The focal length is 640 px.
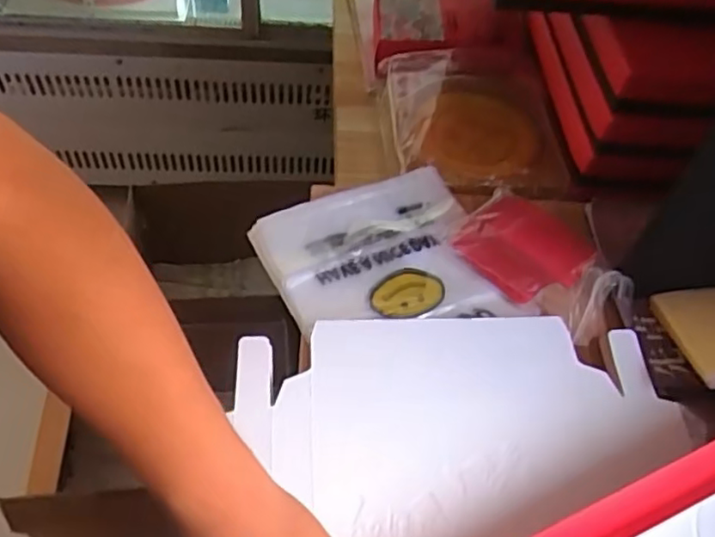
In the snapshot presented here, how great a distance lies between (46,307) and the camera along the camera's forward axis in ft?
0.895

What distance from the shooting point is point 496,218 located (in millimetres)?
585

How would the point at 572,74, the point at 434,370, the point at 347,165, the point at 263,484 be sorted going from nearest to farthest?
the point at 263,484, the point at 434,370, the point at 572,74, the point at 347,165

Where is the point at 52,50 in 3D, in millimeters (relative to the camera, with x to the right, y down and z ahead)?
(-590, -422, 1240)

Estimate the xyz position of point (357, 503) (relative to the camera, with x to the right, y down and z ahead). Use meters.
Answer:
(0.000, 0.164, 0.446)

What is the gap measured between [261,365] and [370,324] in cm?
9.5

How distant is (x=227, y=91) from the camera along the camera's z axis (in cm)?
135.5

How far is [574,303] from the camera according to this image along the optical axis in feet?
1.796

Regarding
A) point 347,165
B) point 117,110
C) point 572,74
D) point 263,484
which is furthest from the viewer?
point 117,110

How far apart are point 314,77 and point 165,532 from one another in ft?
2.949

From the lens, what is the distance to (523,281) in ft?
1.866

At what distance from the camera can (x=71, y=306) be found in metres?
0.275

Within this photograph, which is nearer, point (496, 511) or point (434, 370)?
point (496, 511)

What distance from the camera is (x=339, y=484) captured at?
0.454 metres

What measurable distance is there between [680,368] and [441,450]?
0.221m

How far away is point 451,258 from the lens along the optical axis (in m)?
0.594

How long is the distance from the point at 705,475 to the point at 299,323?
319mm

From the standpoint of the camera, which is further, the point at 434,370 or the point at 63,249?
the point at 434,370

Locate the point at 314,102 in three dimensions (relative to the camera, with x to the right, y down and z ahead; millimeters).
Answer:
(-92, -359, 1390)

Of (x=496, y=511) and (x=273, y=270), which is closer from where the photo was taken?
(x=496, y=511)

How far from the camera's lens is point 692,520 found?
40.9 centimetres

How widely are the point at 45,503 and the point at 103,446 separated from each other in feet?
1.001

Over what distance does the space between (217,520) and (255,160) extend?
1227mm
